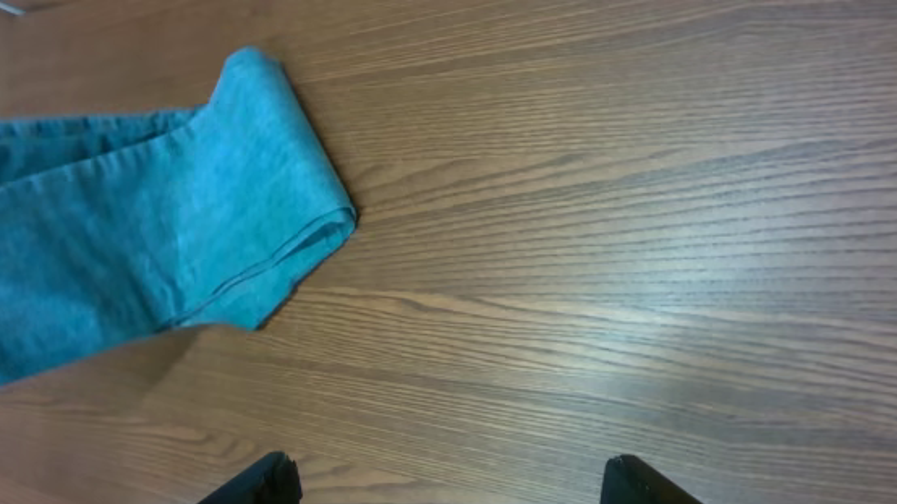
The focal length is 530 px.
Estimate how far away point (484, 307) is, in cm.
44.7
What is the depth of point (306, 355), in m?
0.520
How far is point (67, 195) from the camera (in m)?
0.489
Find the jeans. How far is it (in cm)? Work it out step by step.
Position in the image: (135, 226)
Opposite edges: (95, 117), (152, 333)
Apparent size = √((152 − 95)² + (333 − 117)²) = 223 px
Actual size ≈ 23.1 cm
Distance from the camera = focal length × actual size / apparent size = 530 × 23.1 / 223 = 54.9 cm
